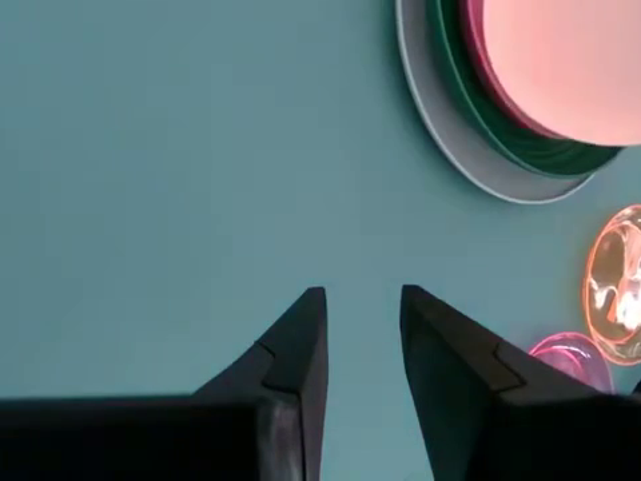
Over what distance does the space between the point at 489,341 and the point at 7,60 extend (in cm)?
24.0

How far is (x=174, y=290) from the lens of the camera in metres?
0.240

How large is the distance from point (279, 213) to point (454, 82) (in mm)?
148

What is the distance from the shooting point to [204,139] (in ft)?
0.802

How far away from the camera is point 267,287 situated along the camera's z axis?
26.6 centimetres

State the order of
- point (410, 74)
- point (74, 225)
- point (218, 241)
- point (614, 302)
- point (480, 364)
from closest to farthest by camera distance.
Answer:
point (480, 364)
point (74, 225)
point (218, 241)
point (410, 74)
point (614, 302)

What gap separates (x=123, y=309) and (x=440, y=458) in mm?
195

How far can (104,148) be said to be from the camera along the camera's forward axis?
222 millimetres

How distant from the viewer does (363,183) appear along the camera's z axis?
11.57 inches

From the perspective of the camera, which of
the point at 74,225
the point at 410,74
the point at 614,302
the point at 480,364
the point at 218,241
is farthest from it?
the point at 614,302

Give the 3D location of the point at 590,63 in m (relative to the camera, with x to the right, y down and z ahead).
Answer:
(0.193, -0.126, 0.312)

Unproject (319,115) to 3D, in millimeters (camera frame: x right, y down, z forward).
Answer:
(-1, -79, 276)

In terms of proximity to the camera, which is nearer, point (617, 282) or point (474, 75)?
point (474, 75)

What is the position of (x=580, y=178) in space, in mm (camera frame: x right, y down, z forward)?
(203, -49, 342)

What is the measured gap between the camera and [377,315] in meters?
0.303

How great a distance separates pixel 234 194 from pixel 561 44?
25.5cm

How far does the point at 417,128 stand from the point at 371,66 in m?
0.055

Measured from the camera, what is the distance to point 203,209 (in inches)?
9.67

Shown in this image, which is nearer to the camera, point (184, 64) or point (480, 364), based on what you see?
point (480, 364)

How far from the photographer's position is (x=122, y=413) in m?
0.035

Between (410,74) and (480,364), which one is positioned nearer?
(480,364)

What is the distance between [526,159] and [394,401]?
0.201 meters

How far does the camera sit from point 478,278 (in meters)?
0.346
